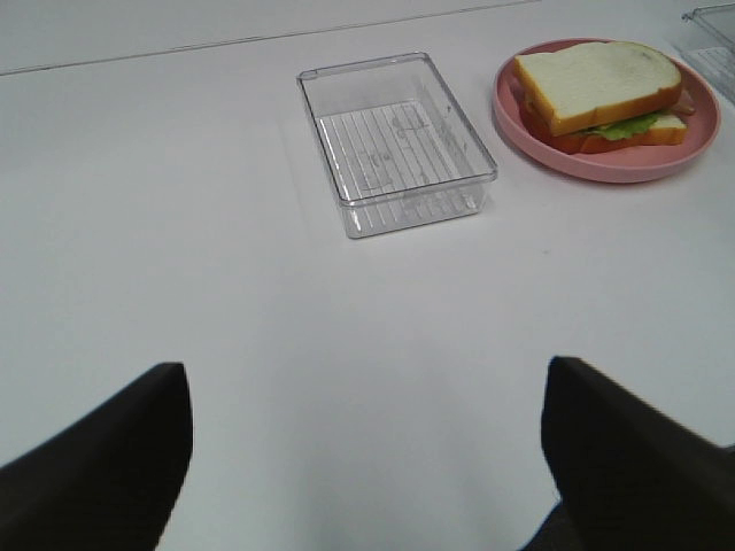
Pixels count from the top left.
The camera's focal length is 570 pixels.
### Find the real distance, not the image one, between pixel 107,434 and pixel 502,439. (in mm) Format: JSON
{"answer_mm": 317}

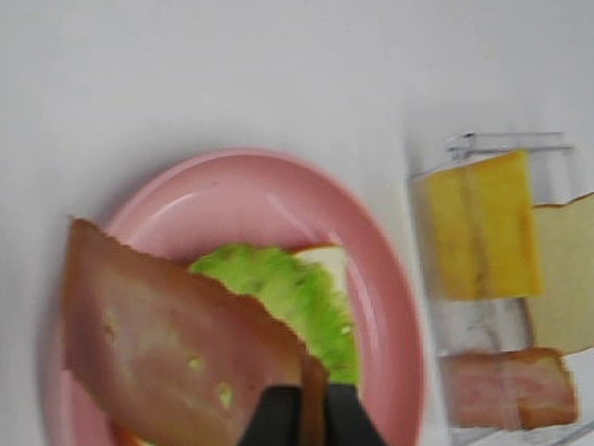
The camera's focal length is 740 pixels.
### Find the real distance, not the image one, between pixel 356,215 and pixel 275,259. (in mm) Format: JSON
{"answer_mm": 64}

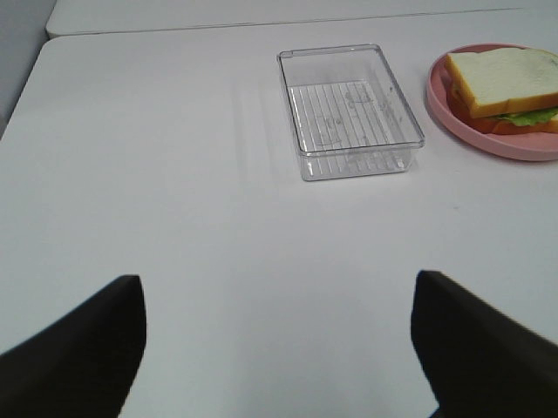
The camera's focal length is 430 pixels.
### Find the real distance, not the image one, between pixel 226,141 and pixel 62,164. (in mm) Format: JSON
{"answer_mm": 185}

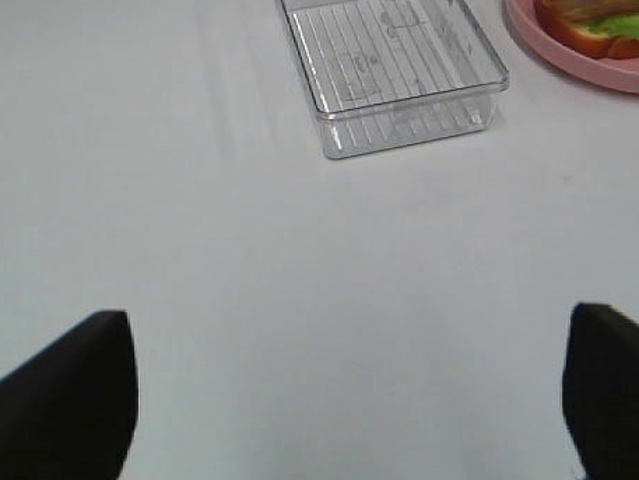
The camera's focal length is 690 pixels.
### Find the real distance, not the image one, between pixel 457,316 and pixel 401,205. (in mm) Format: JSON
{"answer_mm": 86}

